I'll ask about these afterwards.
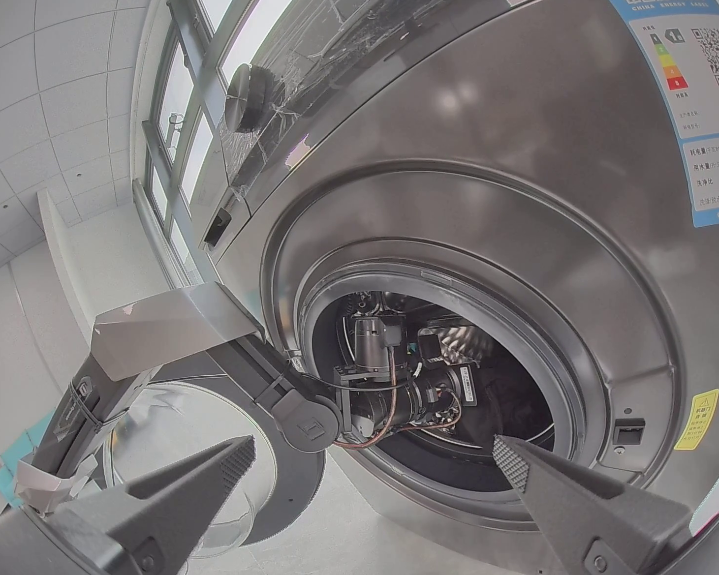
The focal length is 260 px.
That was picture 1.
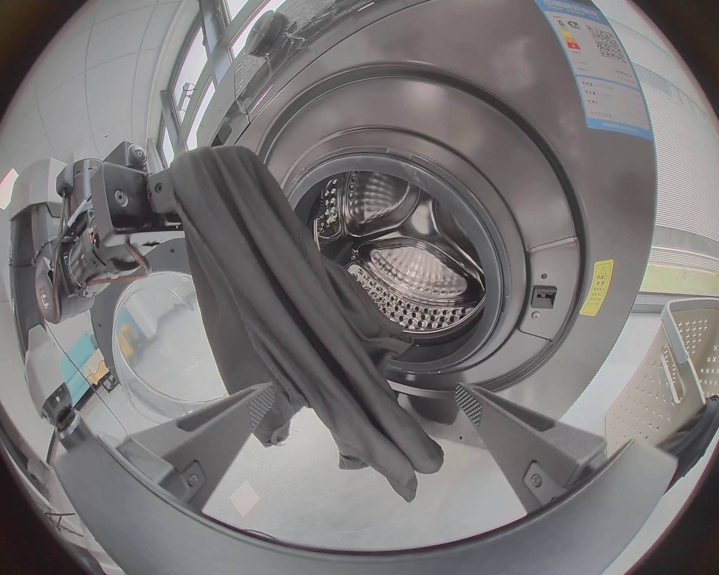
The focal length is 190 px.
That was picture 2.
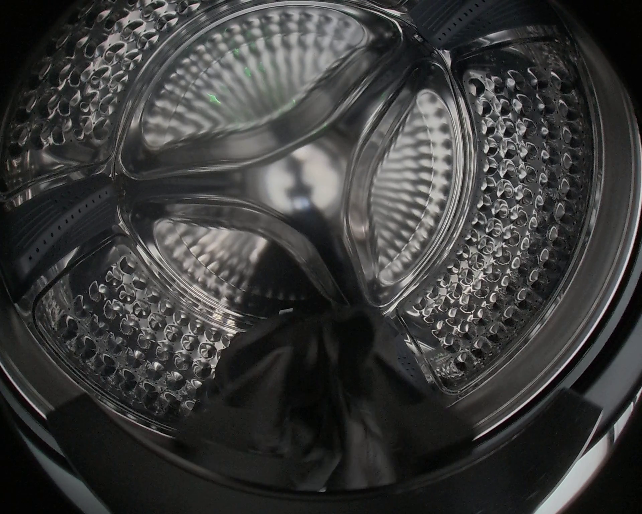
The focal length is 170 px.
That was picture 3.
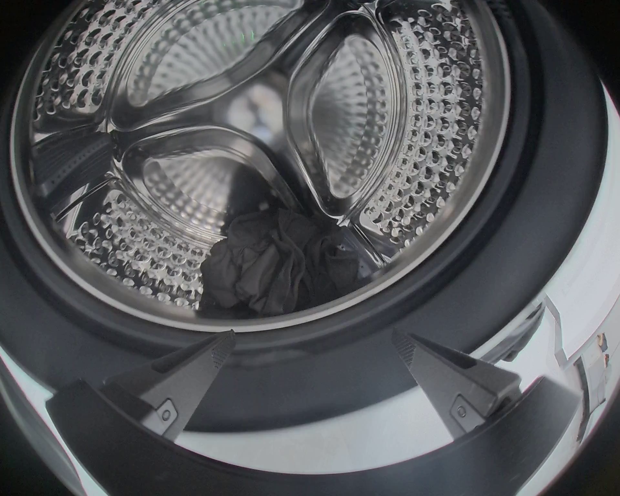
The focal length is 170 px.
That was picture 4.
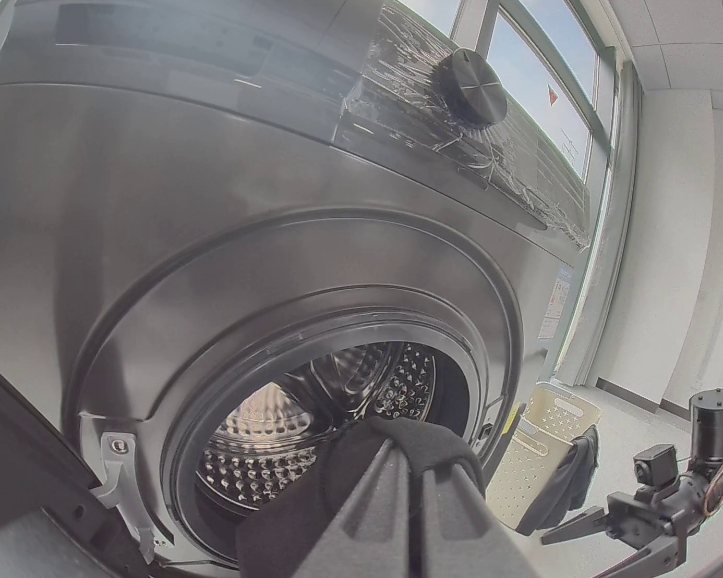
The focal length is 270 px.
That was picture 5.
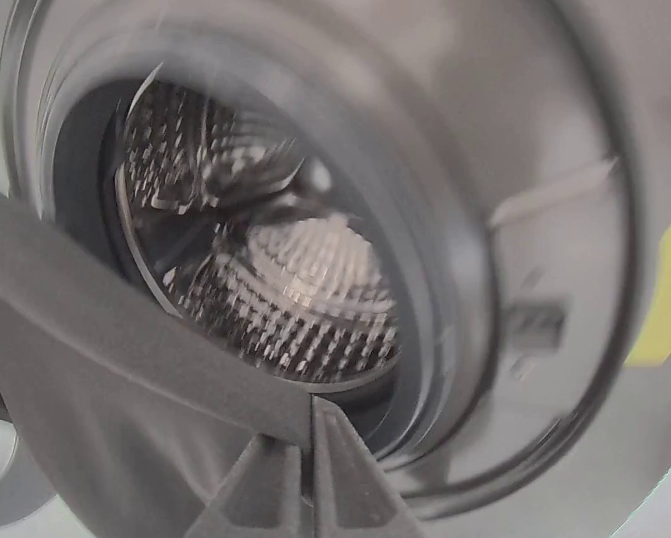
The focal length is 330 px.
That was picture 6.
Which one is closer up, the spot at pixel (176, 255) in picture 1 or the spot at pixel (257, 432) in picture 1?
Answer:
It's the spot at pixel (257, 432) in picture 1.
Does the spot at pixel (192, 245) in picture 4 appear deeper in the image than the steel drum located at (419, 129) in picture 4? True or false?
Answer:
true
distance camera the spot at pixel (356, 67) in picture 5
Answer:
The spot at pixel (356, 67) in picture 5 sits about 117 millimetres away.
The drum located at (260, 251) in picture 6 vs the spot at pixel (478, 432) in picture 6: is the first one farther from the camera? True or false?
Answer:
true
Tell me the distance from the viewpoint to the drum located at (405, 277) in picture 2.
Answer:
I'd say 562 millimetres.
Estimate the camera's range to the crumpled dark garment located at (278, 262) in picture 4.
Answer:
Approximately 172 millimetres.
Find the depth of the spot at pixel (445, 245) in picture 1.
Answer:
Roughly 153 millimetres from the viewpoint.
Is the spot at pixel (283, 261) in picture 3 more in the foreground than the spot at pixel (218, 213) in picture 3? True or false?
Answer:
false
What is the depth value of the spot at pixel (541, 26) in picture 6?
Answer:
It's roughly 65 millimetres from the lens.
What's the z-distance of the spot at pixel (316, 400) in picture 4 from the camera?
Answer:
I'd estimate 81 millimetres.
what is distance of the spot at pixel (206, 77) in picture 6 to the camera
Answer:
The camera is 104 millimetres from the spot at pixel (206, 77) in picture 6.
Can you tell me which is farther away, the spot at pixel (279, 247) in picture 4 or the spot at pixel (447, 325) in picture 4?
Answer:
The spot at pixel (279, 247) in picture 4 is farther.
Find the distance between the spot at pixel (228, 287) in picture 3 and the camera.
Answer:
That's 247 millimetres.
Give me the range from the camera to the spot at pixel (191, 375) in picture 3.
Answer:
The camera is 164 millimetres from the spot at pixel (191, 375) in picture 3.
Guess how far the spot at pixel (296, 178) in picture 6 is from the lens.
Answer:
About 445 millimetres.
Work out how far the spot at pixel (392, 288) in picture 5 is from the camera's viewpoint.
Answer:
Roughly 189 millimetres.
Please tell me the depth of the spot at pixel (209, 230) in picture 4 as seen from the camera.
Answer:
300 millimetres from the camera.
